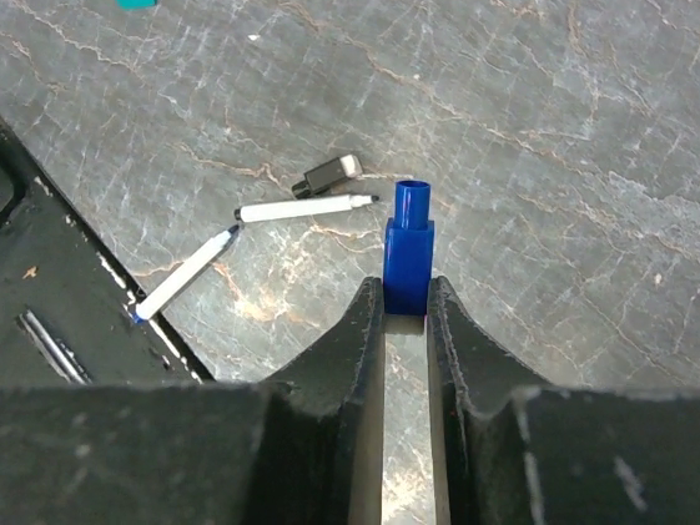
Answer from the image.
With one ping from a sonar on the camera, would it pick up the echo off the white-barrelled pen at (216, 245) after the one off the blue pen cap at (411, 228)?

Yes.

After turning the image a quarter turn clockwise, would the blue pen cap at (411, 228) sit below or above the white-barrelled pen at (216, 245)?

Below.

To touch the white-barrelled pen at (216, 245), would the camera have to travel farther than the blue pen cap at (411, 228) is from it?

Yes.

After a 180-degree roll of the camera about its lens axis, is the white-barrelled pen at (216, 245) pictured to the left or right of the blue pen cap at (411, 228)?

Right.

